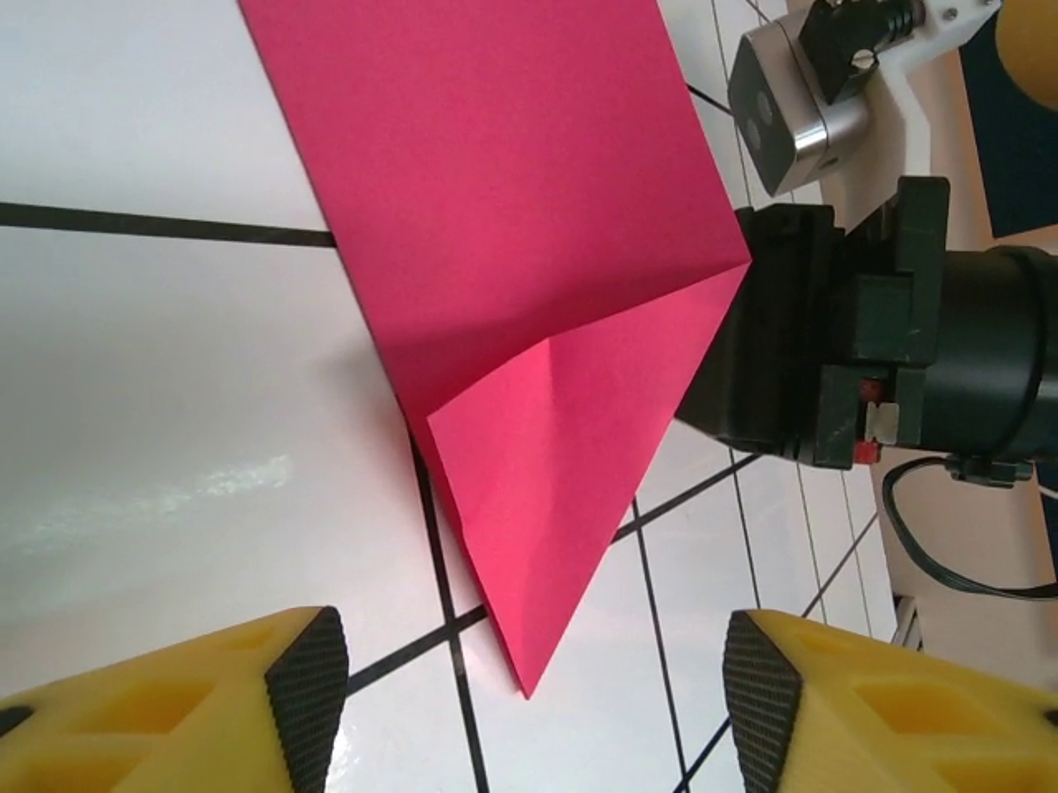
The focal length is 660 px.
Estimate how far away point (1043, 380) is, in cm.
15.4
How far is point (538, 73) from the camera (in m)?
0.16
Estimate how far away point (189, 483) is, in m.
0.12
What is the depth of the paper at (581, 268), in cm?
16.4
